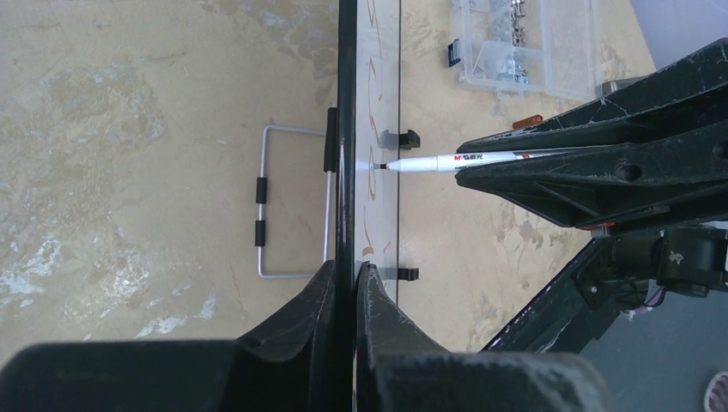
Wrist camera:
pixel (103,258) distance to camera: 12.6 inches
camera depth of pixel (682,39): 24.0 inches
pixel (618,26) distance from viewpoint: 23.6 inches
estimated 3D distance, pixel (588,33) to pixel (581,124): 20.0 inches
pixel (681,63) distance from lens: 6.2 inches
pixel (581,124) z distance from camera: 7.2 inches
